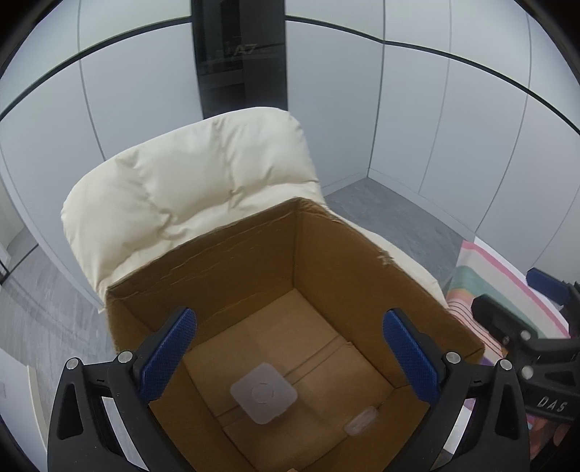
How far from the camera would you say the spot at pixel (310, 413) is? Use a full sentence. The camera is separated from the spot at pixel (310, 413) by 27.4 cm.
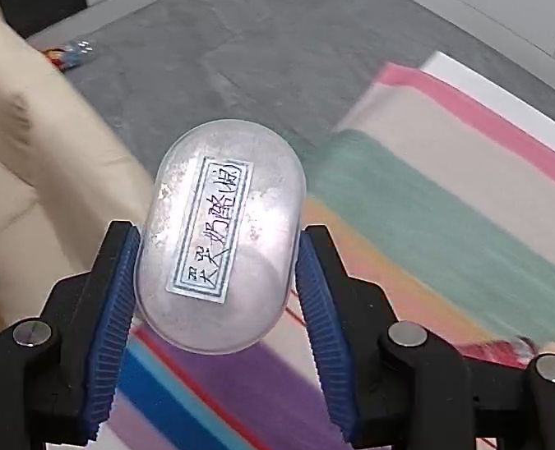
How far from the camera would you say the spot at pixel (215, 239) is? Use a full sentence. The camera is separated from the spot at pixel (215, 239) by 11.8 cm.
